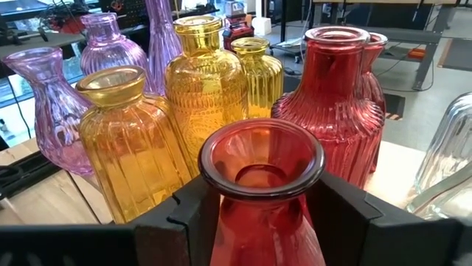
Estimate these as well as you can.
Tell me how much farther the gripper must advance to line up with the yellow vase at <143, 165>.
=> 1.0 inches
With respect to the TCP, which is closer, the amber vase at <205, 78> or the red vase at <261, 158>?
=> the red vase
Is the robot's tool lined up with the yellow vase at <143, 165>, allowing 2 inches of error? Reply YES or NO.
=> NO
